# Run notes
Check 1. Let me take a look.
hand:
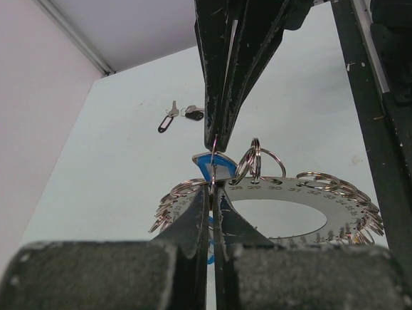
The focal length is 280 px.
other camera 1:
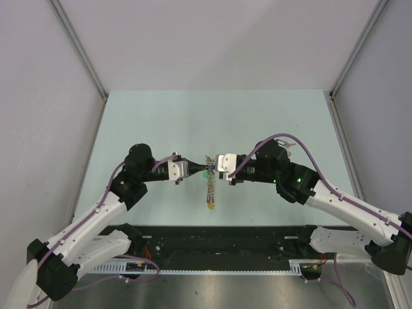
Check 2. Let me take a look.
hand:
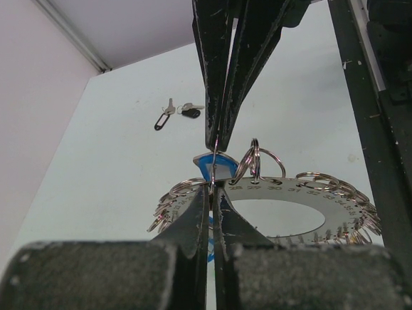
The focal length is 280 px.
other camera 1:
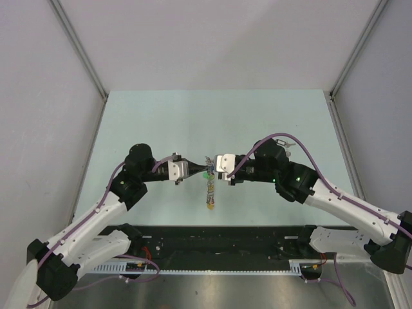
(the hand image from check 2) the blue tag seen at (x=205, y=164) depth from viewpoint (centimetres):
16.4
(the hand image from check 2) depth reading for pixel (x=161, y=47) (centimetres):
86.2
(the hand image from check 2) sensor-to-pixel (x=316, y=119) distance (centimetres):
45.6
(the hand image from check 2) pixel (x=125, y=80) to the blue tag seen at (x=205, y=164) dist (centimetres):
69.9
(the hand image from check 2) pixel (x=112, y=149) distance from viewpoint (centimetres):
64.2
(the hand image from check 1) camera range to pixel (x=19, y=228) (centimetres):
61.8
